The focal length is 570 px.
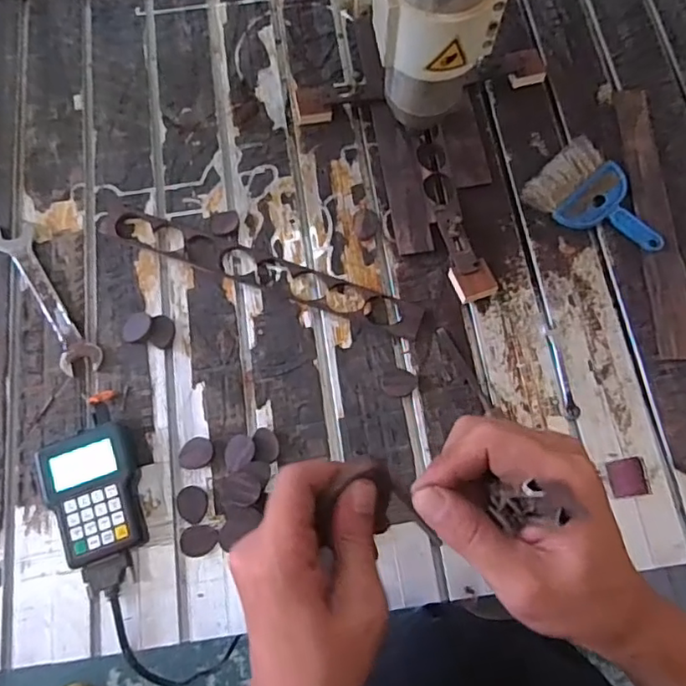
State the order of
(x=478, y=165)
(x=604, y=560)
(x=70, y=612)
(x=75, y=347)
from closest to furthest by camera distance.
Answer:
(x=604, y=560) → (x=70, y=612) → (x=75, y=347) → (x=478, y=165)

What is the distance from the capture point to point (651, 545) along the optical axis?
2.244 ft

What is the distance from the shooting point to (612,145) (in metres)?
0.833

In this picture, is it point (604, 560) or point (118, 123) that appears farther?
point (118, 123)

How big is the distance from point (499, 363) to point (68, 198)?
0.644m

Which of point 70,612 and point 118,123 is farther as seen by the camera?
point 118,123

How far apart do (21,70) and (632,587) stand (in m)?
1.046

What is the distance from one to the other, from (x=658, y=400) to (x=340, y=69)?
2.157ft

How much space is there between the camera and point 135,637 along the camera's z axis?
65.1 centimetres

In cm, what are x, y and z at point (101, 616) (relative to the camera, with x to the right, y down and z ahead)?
(-27.5, 31.2, 65.5)

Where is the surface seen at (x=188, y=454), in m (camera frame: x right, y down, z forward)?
(-0.190, 0.137, 0.707)

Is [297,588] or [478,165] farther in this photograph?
[478,165]

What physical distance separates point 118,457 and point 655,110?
89.3cm

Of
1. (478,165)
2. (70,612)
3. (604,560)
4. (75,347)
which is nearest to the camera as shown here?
(604,560)

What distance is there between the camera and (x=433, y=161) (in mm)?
837

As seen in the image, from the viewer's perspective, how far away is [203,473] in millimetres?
705

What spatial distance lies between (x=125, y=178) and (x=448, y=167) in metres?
0.469

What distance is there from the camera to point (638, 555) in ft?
2.259

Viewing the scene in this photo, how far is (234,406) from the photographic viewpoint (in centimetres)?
73.1

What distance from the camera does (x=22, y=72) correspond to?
0.897 m

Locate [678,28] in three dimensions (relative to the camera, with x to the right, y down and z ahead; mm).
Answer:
(524, -491, 896)

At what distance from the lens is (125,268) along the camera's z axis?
31.11 inches

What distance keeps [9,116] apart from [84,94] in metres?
0.116
